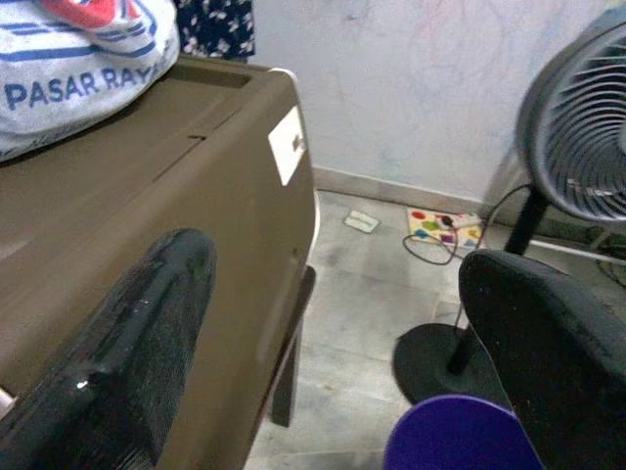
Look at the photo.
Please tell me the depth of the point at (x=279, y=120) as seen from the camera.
36.1cm.
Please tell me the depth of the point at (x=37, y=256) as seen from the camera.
17.5cm.
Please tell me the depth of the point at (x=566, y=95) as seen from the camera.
48.6cm.
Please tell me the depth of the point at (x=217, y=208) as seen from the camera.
25.0cm.
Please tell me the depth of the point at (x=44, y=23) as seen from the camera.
24.2cm.
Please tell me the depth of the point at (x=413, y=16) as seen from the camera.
119.7cm.
